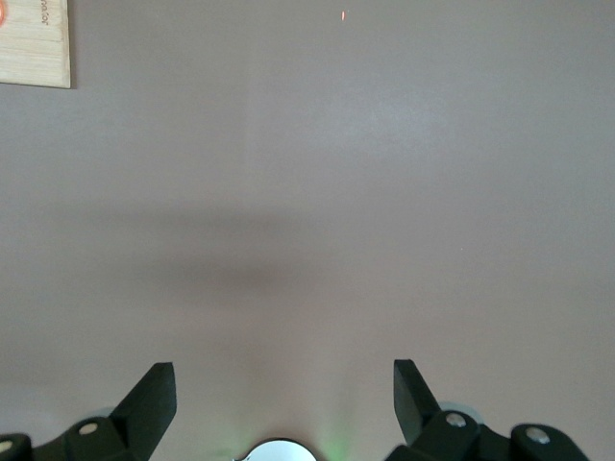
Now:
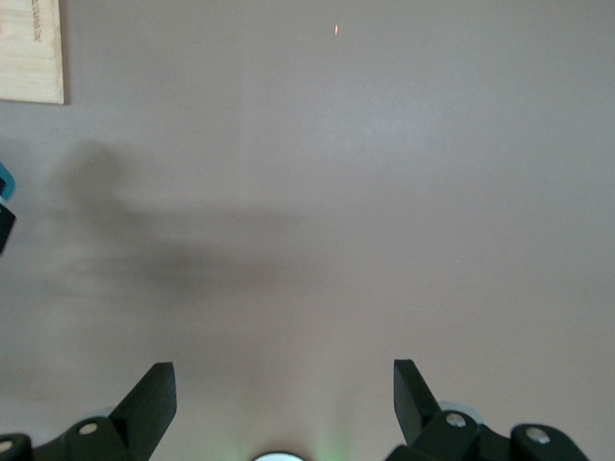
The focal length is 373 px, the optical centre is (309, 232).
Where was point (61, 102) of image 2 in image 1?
[67, 86]
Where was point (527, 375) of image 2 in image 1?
[529, 364]
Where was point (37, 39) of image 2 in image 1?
[45, 22]
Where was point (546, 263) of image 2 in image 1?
[549, 252]
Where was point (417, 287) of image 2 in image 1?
[421, 275]
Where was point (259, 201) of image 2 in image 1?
[264, 187]
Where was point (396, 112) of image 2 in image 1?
[401, 99]
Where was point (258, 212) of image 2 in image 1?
[262, 198]
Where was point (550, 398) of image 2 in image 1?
[551, 387]
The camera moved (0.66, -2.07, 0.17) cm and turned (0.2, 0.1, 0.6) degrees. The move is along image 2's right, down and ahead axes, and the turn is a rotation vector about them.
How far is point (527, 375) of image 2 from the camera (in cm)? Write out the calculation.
Same point in image 1: (529, 364)
Lens distortion: small
Corrected for the turn = (529, 364) rotated by (-0.2, -0.1, -0.6) degrees = (530, 363)
Parallax in y = 363 − 375 = -12 px
Pixels from centre = 363 − 232 = 131 px
Depth = (focal length × move down − pixels from centre × move ahead) ÷ parallax = (373 × (-2.07) − 131 × 0.17) ÷ (-12) = (-772.11 − 22.27) ÷ (-12) = -794.38 ÷ (-12) = 66.2 cm
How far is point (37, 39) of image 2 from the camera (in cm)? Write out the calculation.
Same point in image 1: (45, 22)
Lens distortion: small
Corrected for the turn = (45, 22) rotated by (-0.2, -0.1, -0.6) degrees = (42, 26)
Parallax in y = 26 − 39 = -13 px
Pixels from centre = 26 − 232 = -206 px
Depth = (focal length × move down − pixels from centre × move ahead) ÷ parallax = (373 × (-2.07) − (-206) × 0.17) ÷ (-13) = (-772.11 − (-35.02)) ÷ (-13) = -737.09 ÷ (-13) = 56.7 cm
